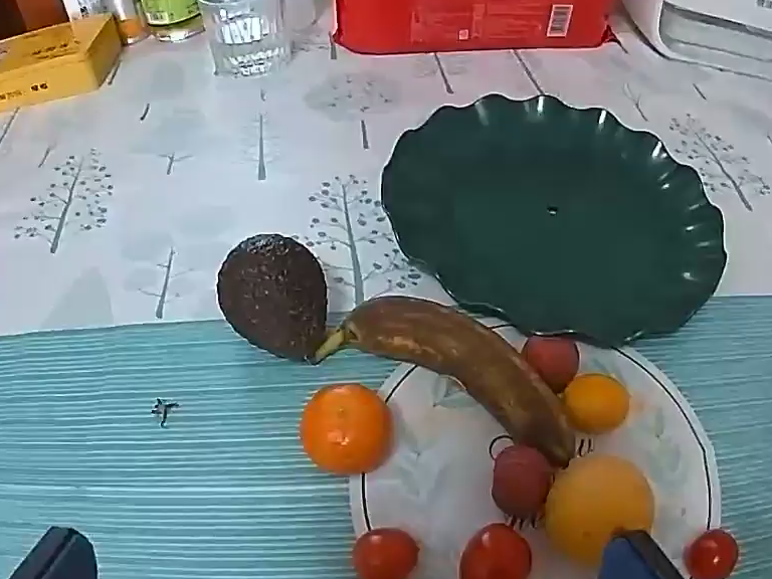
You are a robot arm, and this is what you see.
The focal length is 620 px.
If I want a cropped picture showing the brown banana without the dark avocado, should I cut from the left or right side? Return JSON. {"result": "left"}
A sideways reach starts at the brown banana and ends at the dark avocado. Which image direction is that, right or left? Return JSON. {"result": "left"}
